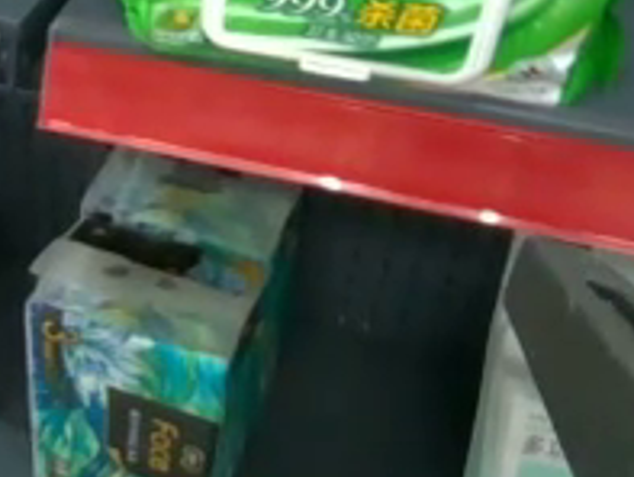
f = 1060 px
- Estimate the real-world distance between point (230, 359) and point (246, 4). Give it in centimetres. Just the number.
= 24.6
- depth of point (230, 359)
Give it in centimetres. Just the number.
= 62.7
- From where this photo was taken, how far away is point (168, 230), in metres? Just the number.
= 0.687
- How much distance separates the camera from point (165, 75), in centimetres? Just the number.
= 47.1
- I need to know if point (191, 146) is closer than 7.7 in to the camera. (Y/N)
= N
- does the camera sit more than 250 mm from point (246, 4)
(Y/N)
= Y
